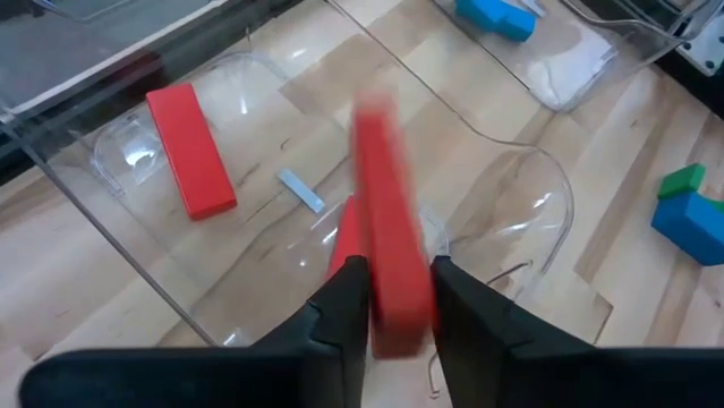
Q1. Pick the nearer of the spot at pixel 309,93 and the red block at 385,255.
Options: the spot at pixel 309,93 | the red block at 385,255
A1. the red block at 385,255

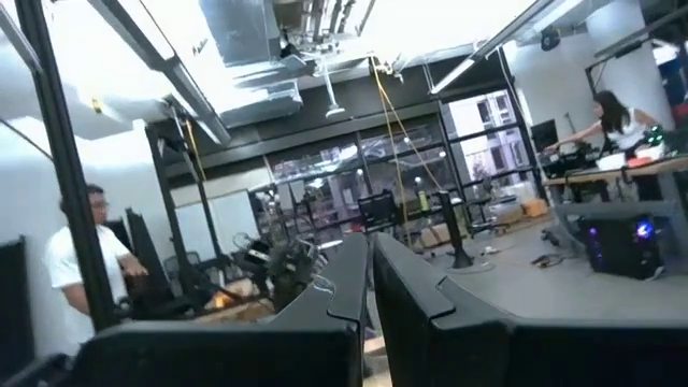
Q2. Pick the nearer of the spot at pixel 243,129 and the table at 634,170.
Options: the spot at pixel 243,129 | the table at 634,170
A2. the table at 634,170

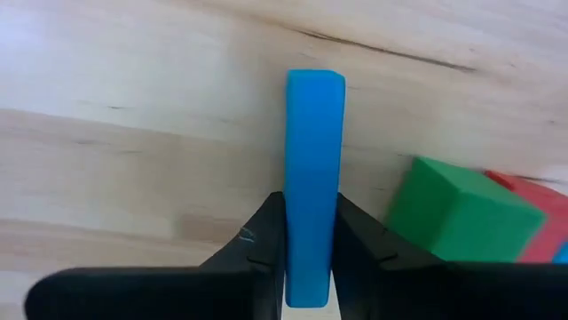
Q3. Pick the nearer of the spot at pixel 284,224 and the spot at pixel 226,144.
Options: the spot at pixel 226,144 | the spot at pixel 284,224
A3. the spot at pixel 284,224

